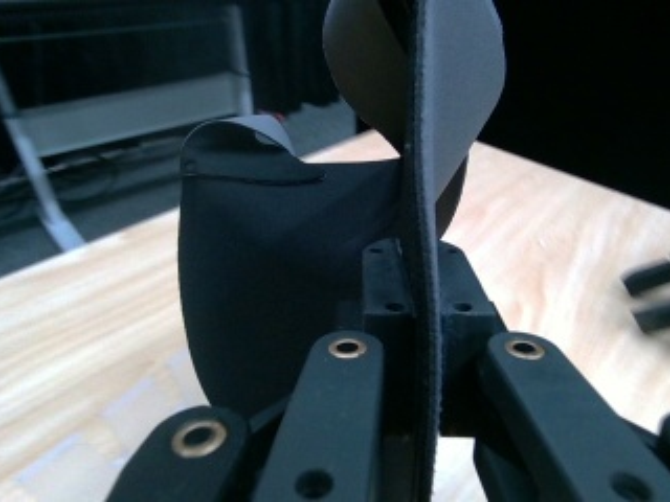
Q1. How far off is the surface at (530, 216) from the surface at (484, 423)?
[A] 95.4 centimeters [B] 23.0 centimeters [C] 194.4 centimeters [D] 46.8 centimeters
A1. [D] 46.8 centimeters

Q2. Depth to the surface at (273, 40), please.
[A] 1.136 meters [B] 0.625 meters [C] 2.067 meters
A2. [C] 2.067 meters

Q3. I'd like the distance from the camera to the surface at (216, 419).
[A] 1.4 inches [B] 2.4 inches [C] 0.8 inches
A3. [B] 2.4 inches

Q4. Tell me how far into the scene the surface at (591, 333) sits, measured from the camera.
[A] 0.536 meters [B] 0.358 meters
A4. [B] 0.358 meters

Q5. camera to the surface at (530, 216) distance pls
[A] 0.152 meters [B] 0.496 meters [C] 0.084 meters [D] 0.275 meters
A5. [B] 0.496 meters

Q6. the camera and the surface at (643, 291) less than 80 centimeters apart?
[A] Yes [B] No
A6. [A] Yes

